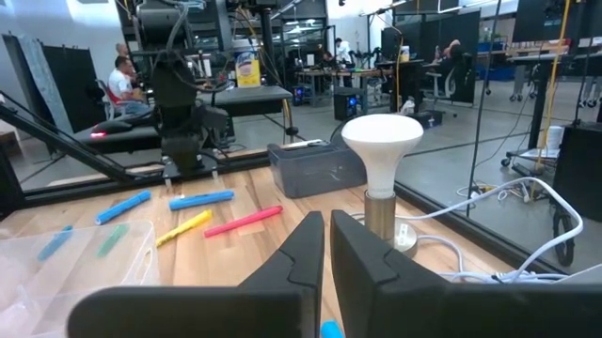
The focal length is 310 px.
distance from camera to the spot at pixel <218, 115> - 21.7 inches
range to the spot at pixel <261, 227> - 19.3 inches
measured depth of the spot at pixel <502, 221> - 80.6 inches
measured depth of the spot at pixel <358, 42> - 198.2 inches
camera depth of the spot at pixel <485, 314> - 1.4 inches
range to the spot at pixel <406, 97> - 187.3 inches
